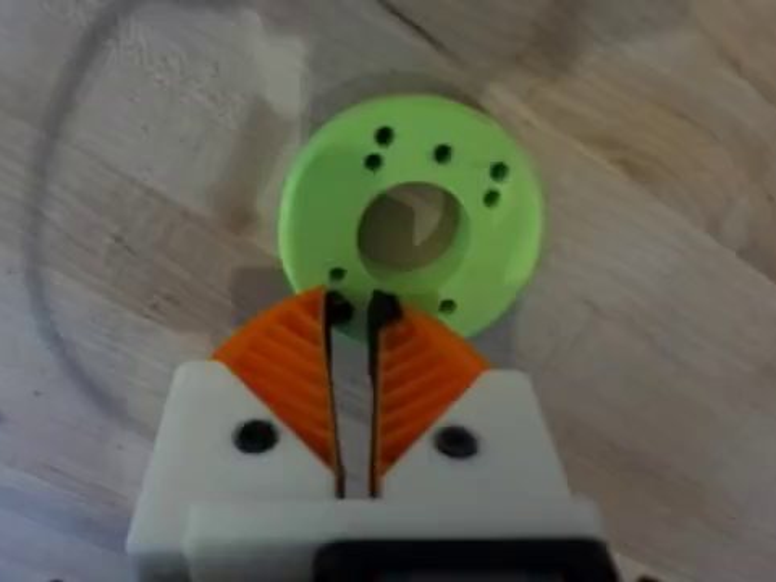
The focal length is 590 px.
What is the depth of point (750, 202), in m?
0.22
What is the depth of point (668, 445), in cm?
26.2
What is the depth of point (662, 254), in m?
0.22
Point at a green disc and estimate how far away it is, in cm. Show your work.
Pixel: (401, 139)
Edges: (280, 215), (542, 215)
Size in pixels = 542 - 280 = 262 px
Physical size ≈ 9.3 cm
Distance from the camera = focal length × physical size / size in pixels = 590 × 9.3 / 262 = 20.9 cm
